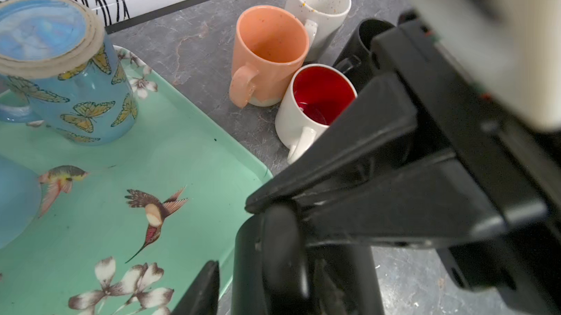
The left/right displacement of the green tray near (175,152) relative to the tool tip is eleven centimetres to the left.
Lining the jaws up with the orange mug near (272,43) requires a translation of one centimetre to the right and five centimetres up.
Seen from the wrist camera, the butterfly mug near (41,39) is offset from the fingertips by seventeen centimetres to the left.
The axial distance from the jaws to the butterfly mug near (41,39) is thirteen centimetres.
